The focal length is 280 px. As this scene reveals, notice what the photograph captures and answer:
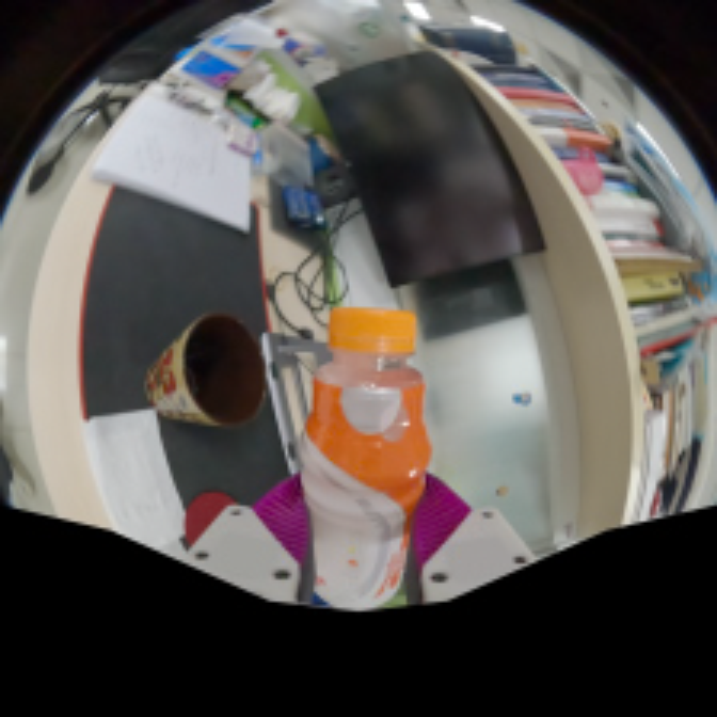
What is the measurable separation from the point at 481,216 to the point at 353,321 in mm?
462

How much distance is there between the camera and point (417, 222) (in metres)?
0.466

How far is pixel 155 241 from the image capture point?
230 millimetres

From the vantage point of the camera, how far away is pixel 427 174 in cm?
42.7

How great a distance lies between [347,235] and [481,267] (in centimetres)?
31.0

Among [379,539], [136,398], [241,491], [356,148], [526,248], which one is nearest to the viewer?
[379,539]

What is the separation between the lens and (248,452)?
308 millimetres

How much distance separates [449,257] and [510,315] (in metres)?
0.169

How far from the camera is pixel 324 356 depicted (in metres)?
0.454

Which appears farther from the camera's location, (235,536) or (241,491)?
(241,491)

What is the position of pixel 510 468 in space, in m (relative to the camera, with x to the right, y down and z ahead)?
(0.310, 0.231, 0.483)

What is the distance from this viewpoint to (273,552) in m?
0.068

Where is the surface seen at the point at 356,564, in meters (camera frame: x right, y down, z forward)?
(-0.001, 0.092, 0.098)

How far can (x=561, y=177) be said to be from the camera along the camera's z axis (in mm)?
235

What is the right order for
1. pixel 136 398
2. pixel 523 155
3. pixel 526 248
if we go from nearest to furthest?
pixel 136 398 < pixel 523 155 < pixel 526 248

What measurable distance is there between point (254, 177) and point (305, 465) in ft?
1.773

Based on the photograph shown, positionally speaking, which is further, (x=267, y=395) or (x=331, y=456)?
(x=267, y=395)

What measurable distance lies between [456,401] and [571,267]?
0.345 metres

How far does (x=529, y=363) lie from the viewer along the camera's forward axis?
0.476 m

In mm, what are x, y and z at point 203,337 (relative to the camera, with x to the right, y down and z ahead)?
(-143, -18, 226)

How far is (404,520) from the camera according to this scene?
0.098 m

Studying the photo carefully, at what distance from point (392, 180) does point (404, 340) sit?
1.611 feet

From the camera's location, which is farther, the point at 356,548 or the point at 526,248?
the point at 526,248
